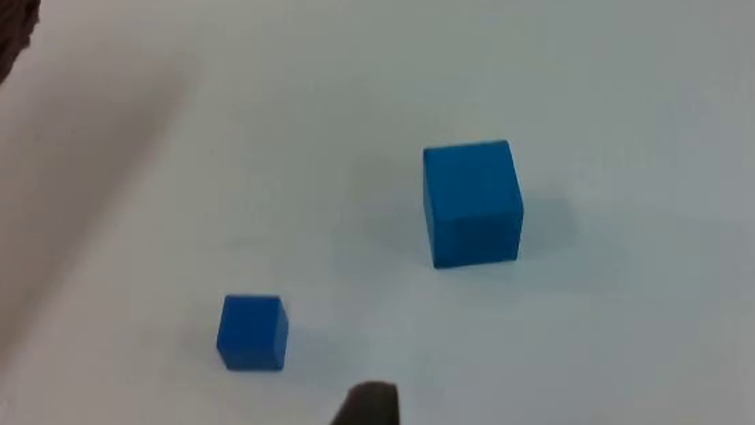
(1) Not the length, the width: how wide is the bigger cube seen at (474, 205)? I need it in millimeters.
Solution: 54 millimeters
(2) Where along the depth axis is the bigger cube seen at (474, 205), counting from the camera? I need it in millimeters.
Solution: 441 millimeters
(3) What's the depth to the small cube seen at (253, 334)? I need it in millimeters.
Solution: 419 millimeters
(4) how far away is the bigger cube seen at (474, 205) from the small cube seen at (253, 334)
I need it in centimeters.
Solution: 13.1 centimeters
